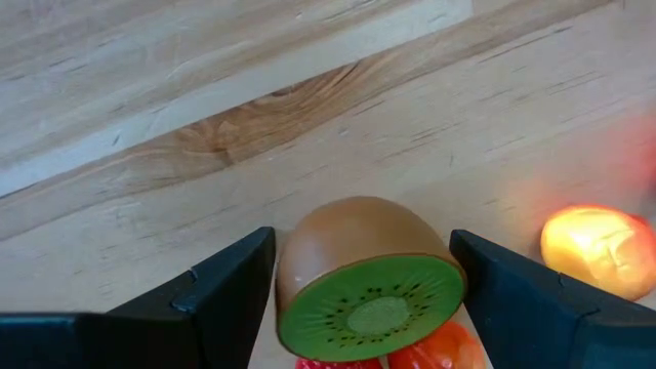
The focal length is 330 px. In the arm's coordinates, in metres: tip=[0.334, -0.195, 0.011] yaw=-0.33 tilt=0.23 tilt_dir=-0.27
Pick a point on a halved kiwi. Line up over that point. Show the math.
Halved kiwi: pixel (370, 282)
Going straight down, the gripper lands at: (360, 244)
Error right in the image ≈ -0.008 m, after correcting for the viewing angle (in raw pixels, the point is right of the landing spot)
Error up in the image ≈ 0.007 m, after correcting for the viewing angle (in raw pixels, the point is below the landing spot)
Image right, in the arm's axes = (cos(yaw), sin(yaw)) = (cos(-0.33), sin(-0.33)) = (0.946, -0.324)
Image up, in the arm's axes = (-sin(yaw), cos(yaw)) = (0.324, 0.946)
Move = error right × image right + error up × image up = -0.008 × (0.946, -0.324) + 0.007 × (0.324, 0.946) = (-0.005, 0.009) m
Goal = tip + move = (0.334, -0.195) + (-0.005, 0.009) = (0.329, -0.186) m
Length of the move = √((-0.005)² + 0.009²) = 0.010 m
Lined up already (within 0.02 m)? 0.010 < 0.02, so yes
